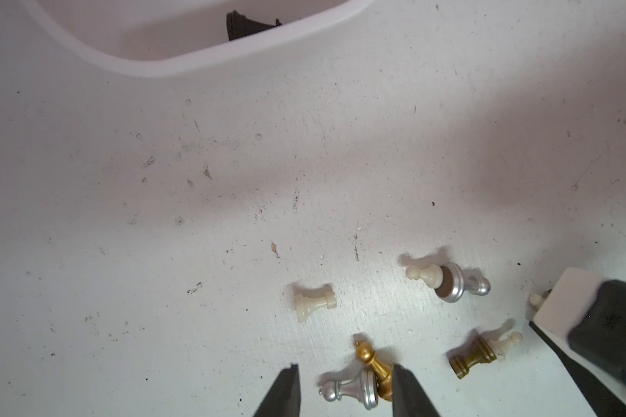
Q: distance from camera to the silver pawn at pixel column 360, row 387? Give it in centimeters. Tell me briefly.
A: Somewhere near 20.4 cm.
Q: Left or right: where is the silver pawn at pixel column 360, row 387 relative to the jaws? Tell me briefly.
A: Hmm, right.
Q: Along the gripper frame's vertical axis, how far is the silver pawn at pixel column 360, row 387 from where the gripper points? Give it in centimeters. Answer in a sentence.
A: Jog 10.1 cm down.
